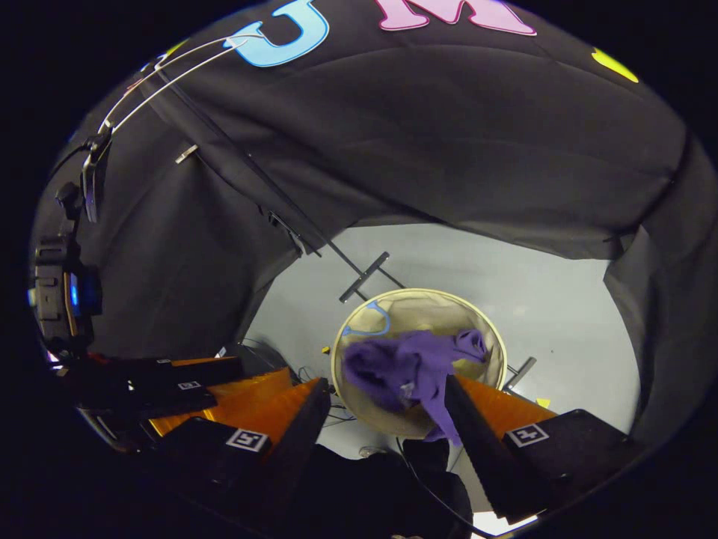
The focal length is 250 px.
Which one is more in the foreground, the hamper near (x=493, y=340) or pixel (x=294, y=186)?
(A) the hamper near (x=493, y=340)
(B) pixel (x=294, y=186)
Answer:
A
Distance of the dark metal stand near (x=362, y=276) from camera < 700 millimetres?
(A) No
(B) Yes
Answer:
A
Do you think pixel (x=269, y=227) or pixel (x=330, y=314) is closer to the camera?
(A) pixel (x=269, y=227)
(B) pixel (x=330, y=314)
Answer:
B
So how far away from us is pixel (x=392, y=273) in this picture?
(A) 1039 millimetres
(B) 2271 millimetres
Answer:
A
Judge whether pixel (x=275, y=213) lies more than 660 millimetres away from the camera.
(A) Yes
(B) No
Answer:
A
